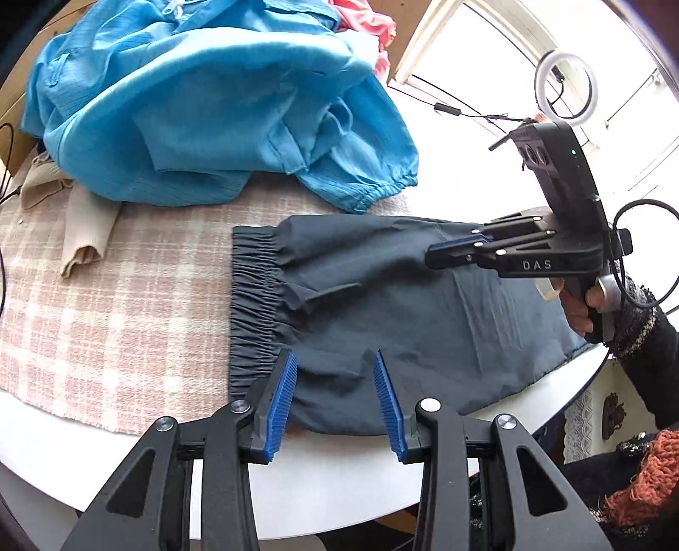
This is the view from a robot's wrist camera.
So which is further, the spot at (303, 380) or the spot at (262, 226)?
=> The spot at (262, 226).
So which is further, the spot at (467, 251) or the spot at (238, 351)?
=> The spot at (467, 251).
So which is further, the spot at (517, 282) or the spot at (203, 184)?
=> The spot at (517, 282).
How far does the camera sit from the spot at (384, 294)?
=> About 19.4 cm.
